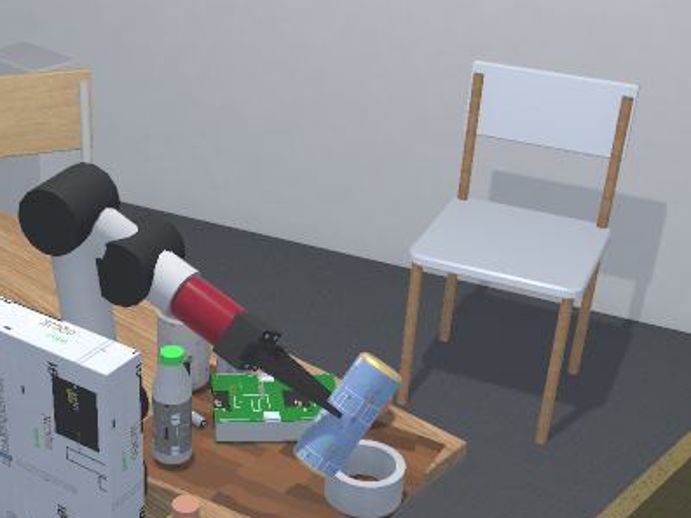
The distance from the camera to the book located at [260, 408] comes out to 1.58 m.
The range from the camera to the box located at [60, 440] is 1.23 m.
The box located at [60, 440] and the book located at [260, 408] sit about 0.40 m from each other.
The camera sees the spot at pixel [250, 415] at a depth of 1.56 m.
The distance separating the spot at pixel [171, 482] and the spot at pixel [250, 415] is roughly 0.15 m.
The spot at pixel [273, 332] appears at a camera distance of 1.28 m.
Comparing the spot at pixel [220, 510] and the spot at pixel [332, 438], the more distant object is the spot at pixel [220, 510].
